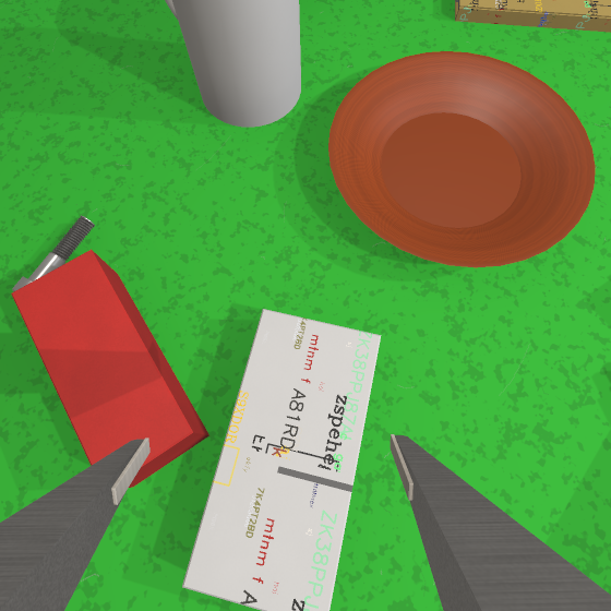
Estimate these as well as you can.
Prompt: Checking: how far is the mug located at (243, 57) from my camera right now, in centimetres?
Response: About 23.9 cm.

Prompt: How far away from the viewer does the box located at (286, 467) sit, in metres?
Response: About 0.196 m.

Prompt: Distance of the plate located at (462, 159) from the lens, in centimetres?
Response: About 27.3 cm.

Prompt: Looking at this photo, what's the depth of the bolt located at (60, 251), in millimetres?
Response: About 247 mm.

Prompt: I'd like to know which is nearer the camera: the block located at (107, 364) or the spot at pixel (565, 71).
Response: The block located at (107, 364).

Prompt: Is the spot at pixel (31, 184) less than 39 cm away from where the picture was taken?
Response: Yep.

